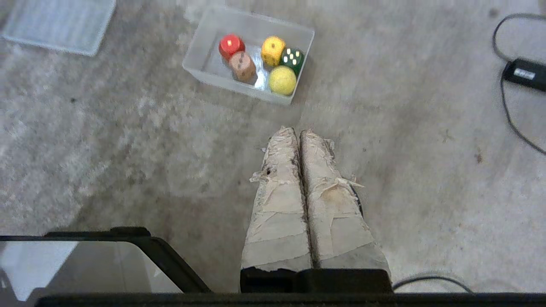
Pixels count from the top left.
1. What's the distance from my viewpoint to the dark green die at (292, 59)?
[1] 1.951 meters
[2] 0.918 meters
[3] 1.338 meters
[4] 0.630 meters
4
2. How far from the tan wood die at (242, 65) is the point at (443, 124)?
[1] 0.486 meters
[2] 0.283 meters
1
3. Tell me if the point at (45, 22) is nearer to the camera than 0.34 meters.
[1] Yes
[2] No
2
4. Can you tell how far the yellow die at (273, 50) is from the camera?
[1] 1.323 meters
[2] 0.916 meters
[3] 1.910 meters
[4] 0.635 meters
4
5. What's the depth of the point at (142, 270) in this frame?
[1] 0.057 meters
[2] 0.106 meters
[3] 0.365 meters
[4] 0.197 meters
3
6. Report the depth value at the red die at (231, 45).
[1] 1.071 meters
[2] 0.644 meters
2
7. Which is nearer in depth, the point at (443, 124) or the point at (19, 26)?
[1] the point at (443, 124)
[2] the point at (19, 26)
1
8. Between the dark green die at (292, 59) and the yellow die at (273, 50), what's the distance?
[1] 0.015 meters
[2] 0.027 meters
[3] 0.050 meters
3
